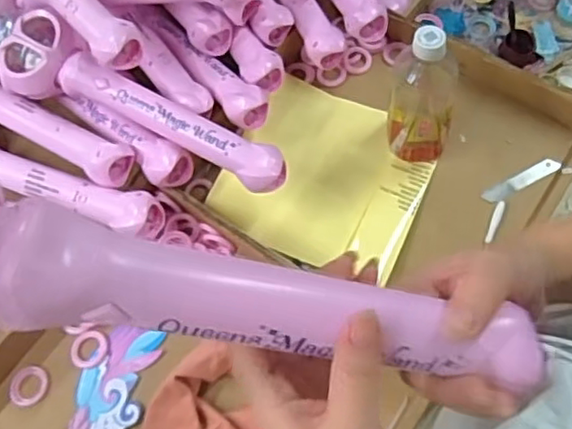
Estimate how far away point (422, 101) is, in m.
0.64
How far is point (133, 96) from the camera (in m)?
0.64
